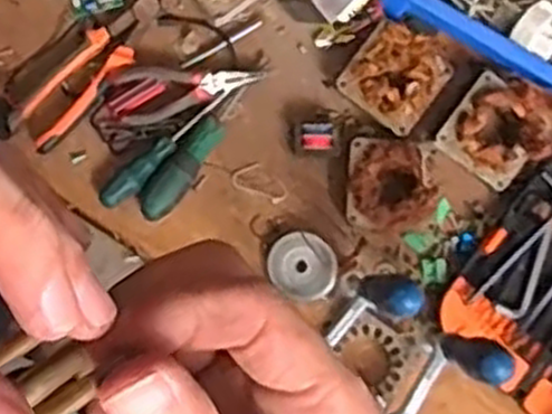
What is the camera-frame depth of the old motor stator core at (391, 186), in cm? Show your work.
Edges: (390, 137), (390, 236)
Real span parallel to the image plane ~ 9.1 cm
Apparent span = 236 - 137 = 99 px
Focal length ~ 870 px
Distance from the camera = focal length * real span / apparent span = 870 * 9.1 / 99 = 80.0 cm
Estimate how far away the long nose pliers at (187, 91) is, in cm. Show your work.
Edges: (109, 86), (261, 77)
Real span parallel to the image plane ~ 14.5 cm
Apparent span = sqrt((261 - 109)**2 + (86 - 77)**2) = 152 px
Distance from the camera = focal length * real span / apparent span = 870 * 14.5 / 152 = 83.0 cm
